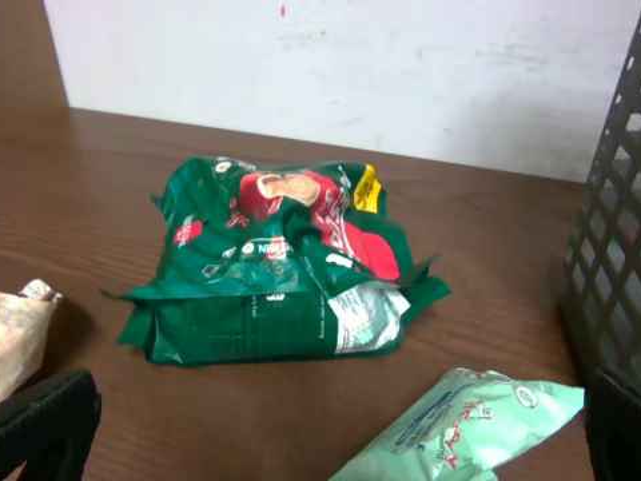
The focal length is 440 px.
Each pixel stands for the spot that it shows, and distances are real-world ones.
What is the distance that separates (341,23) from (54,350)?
1.583 feet

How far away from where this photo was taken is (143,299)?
264 millimetres

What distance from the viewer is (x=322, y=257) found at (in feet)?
1.008

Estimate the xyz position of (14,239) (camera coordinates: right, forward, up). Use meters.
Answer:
(-0.293, 0.403, 0.001)

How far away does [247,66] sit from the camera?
60.5 cm

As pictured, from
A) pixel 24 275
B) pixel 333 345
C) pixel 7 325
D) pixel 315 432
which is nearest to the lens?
pixel 7 325

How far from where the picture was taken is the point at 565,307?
37.1cm

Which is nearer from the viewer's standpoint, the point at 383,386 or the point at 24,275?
the point at 383,386

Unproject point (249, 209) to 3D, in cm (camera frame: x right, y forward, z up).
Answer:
(-5.4, 32.5, 2.4)

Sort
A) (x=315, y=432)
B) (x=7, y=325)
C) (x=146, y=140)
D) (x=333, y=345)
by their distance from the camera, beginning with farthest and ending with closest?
(x=146, y=140) > (x=333, y=345) > (x=315, y=432) > (x=7, y=325)

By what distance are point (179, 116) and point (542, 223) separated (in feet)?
1.747

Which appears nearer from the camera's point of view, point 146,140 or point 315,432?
point 315,432

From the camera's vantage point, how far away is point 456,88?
0.561 metres

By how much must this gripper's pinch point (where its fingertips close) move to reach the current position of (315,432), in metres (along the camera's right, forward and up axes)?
(0.001, 0.172, -0.084)

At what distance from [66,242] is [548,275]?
459mm

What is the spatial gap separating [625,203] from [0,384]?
0.371 m

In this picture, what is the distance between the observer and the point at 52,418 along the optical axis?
7.7 centimetres

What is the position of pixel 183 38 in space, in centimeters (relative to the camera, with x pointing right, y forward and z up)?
(-19.3, 60.3, 28.5)

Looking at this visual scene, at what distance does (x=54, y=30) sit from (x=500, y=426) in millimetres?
769

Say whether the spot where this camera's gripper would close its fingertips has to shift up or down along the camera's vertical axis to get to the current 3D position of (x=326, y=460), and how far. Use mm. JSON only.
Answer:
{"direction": "down", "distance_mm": 95}

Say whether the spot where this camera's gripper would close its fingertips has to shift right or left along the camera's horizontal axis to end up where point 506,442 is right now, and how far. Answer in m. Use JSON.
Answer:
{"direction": "right", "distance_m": 0.094}

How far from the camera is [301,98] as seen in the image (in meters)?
0.612

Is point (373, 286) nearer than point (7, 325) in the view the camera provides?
No

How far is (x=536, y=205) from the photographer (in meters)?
0.528

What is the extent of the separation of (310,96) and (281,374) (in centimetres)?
42.7

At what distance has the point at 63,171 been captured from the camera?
0.521m

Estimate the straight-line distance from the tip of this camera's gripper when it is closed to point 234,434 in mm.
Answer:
192
